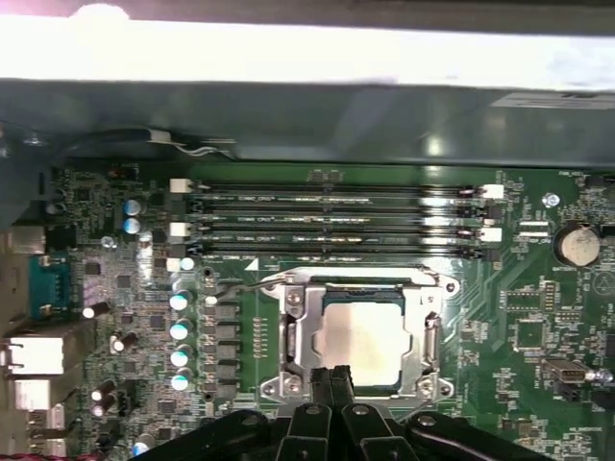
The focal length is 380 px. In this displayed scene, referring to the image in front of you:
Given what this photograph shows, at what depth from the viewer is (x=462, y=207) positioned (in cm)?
19.3

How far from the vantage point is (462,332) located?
201 millimetres

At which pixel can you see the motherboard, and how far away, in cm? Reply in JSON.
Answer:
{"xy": [524, 289], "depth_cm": 20.1}

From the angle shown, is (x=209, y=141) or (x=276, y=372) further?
(x=276, y=372)

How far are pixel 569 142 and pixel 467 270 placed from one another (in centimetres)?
8.3

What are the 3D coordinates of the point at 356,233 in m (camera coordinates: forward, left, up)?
(0.195, -0.026, 0.000)

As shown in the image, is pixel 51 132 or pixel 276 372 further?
pixel 276 372

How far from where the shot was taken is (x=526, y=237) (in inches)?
7.84

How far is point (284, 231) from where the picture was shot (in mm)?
194

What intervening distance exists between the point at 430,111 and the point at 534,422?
0.639 feet

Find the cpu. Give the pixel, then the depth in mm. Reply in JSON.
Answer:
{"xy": [364, 336], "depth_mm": 192}

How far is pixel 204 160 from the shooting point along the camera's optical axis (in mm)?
190

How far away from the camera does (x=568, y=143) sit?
0.137 metres

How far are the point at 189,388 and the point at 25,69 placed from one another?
0.186m

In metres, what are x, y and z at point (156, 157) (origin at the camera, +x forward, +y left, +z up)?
(0.184, 0.072, 0.037)

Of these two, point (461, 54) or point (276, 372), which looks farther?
point (276, 372)

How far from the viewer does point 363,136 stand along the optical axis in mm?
136

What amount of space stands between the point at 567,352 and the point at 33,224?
27.5 centimetres

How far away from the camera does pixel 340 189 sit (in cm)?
19.3
